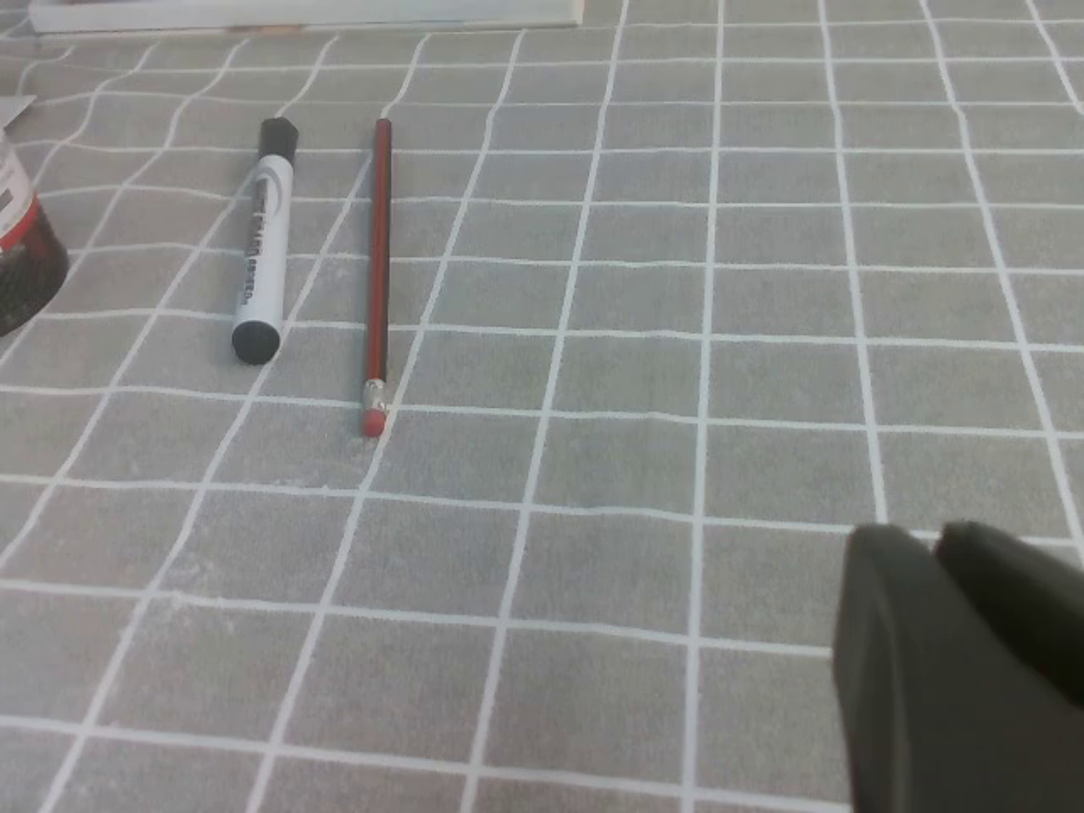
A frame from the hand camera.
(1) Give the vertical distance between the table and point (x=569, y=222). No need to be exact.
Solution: 0 mm
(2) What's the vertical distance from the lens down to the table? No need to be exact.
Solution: 217 mm
